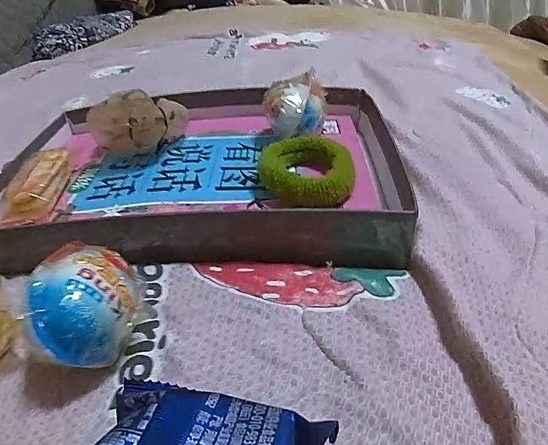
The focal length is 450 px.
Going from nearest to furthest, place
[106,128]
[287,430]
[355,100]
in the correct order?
[287,430] → [106,128] → [355,100]

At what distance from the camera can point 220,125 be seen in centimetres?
43.0

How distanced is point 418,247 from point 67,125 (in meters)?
0.375

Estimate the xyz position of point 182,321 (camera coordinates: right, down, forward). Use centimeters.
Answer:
(-4.4, 4.8, 21.3)

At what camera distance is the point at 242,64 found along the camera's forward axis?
23.98 inches

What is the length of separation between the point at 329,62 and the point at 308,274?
0.435 metres

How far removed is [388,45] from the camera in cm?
74.8

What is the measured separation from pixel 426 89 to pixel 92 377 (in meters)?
0.485

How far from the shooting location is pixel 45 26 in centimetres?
120.2

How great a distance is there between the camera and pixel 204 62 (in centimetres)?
64.3

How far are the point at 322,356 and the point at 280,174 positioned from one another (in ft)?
0.452

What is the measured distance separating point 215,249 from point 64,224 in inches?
3.64

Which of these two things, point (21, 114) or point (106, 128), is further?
point (21, 114)

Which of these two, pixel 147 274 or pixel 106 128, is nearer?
pixel 147 274

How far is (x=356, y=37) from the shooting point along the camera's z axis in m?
0.809

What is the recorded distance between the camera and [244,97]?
1.442 feet

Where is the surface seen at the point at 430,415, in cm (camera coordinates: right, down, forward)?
(6.3, 6.9, 15.6)

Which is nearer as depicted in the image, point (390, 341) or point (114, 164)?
point (390, 341)

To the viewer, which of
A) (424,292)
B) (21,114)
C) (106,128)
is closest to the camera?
(424,292)

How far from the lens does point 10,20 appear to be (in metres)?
1.043

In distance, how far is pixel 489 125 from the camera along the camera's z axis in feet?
1.415

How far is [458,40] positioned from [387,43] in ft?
0.837

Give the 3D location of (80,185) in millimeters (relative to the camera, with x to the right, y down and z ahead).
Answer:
(-158, -37, 356)
